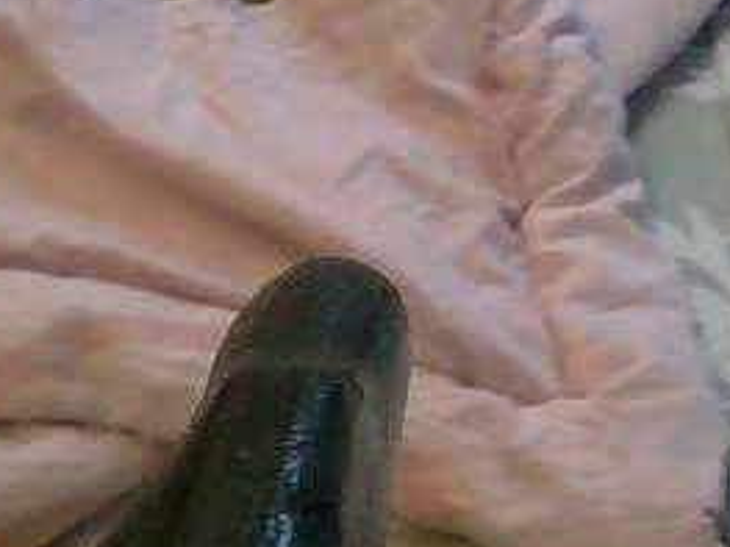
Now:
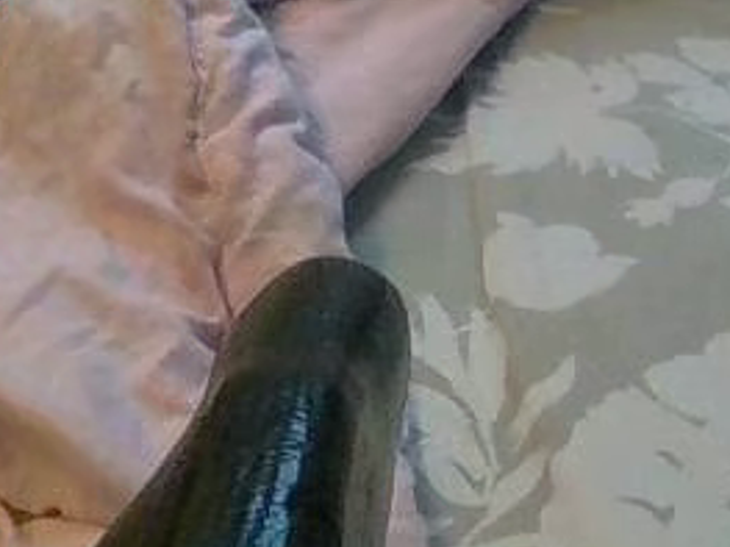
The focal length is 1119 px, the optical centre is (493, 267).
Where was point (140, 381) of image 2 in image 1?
[457, 251]
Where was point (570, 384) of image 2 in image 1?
out of view
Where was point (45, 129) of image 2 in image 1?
[352, 22]
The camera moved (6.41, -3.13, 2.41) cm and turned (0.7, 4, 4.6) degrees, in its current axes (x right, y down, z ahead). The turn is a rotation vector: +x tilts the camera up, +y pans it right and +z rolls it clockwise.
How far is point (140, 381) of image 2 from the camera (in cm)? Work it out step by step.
Match in image 1: (457, 251)
Lens distortion: small
Without the rotation = (457, 251) rotated by (-0.7, -4, -4.6) degrees = (378, 271)
Disparity in x = 378 − 140 = 238 px
Pixels from centre = 378 − 493 = -115 px
Depth = (focal length × move right − pixels from centre × move ahead) / disparity = (1119 × 6.41 − (-115) × 2.41) / 238 = (7172.79 − (-277.15)) / 238 = 7449.94 / 238 = 31.3 cm
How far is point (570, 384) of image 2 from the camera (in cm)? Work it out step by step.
Match in image 1: out of view, so can't triangulate
Estimated depth ≈ 34.4 cm
